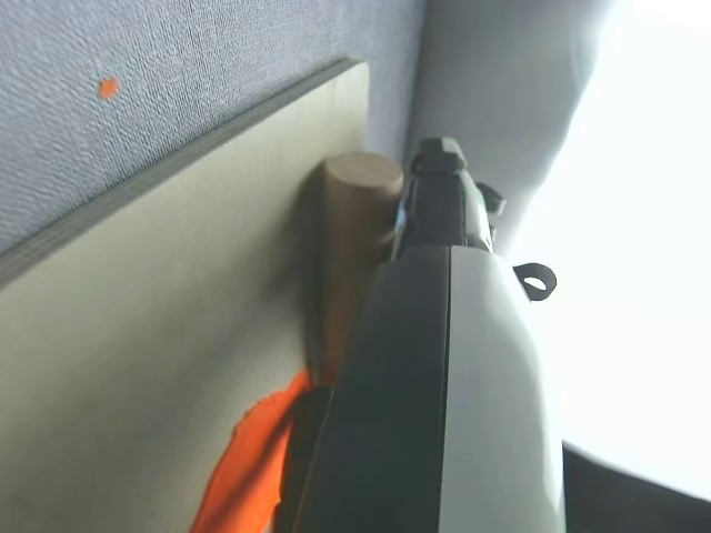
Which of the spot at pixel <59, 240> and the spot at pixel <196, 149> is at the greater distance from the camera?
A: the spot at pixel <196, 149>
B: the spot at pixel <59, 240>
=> A
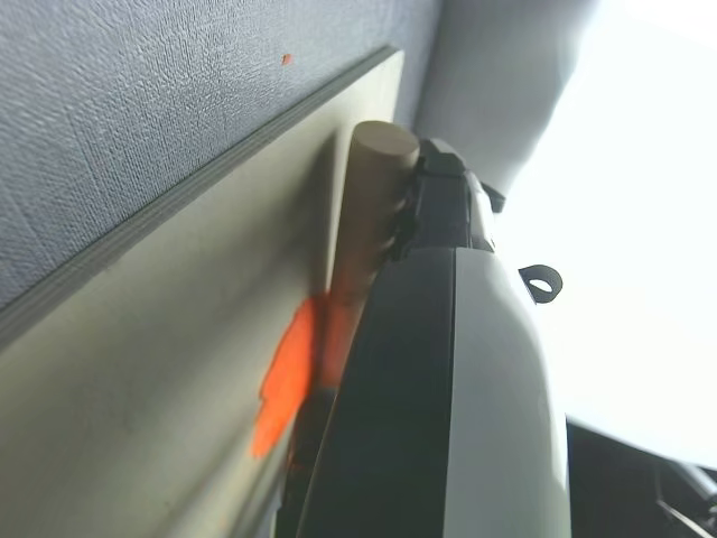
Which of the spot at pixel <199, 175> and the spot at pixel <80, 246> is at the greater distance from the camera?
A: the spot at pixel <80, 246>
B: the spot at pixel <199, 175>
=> B
